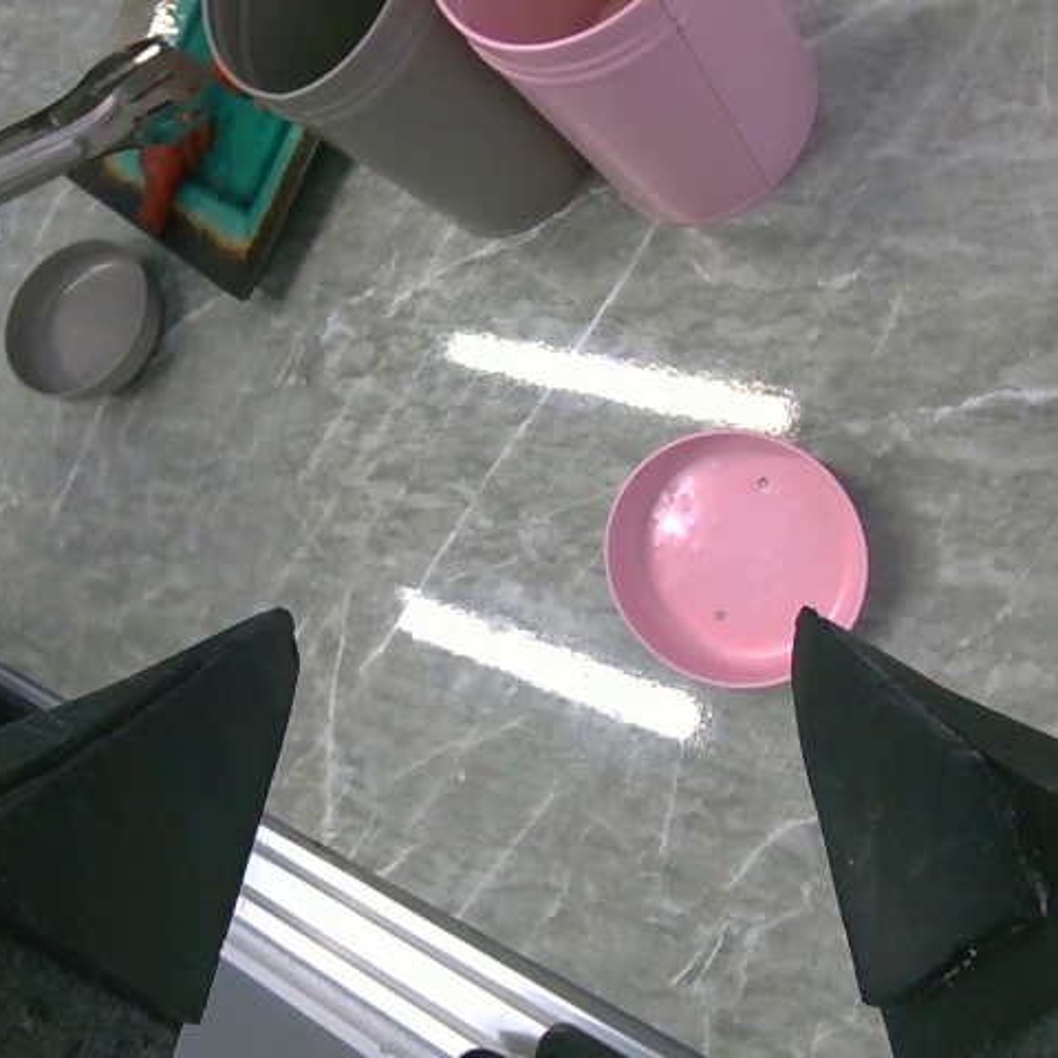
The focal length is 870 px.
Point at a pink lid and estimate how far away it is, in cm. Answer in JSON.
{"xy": [735, 558], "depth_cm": 38.7}
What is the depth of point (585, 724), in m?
0.426
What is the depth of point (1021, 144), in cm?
35.2
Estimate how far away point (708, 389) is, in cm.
40.5
